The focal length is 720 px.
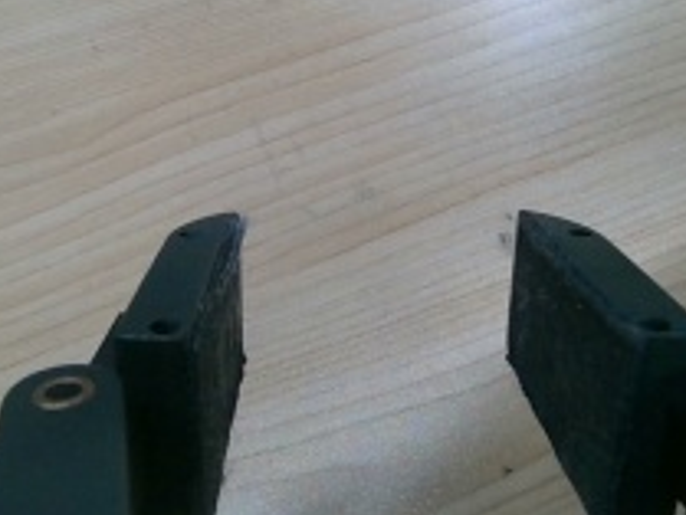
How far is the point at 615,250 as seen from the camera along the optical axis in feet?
0.31

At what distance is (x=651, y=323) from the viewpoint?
7.7 cm

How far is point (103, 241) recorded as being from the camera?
0.631 feet

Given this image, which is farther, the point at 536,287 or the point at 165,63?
the point at 165,63

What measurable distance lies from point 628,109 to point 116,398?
182 mm

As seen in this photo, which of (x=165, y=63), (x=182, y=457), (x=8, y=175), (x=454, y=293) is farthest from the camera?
(x=165, y=63)

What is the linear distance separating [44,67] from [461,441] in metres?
0.18

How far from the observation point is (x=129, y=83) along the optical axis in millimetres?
228

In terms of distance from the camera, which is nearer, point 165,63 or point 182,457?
point 182,457

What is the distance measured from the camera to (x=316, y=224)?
7.50 inches

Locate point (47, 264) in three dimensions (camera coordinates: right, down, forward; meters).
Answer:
(-0.080, 0.002, 0.189)

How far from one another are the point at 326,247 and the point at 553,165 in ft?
0.22

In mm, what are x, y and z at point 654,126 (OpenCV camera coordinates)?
(87, -37, 202)

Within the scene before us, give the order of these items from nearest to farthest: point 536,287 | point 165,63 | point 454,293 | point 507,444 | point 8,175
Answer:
point 536,287
point 507,444
point 454,293
point 8,175
point 165,63

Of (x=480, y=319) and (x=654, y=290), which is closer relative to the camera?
(x=654, y=290)

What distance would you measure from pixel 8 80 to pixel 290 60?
0.316ft

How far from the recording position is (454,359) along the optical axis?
0.546 feet

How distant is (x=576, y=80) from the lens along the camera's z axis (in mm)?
214

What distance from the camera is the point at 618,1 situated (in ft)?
0.77

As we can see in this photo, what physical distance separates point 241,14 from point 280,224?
9.4 centimetres

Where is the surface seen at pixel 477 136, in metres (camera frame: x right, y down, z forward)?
(0.038, -0.035, 0.205)

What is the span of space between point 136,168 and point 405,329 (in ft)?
0.31

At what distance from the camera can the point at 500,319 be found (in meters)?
0.17
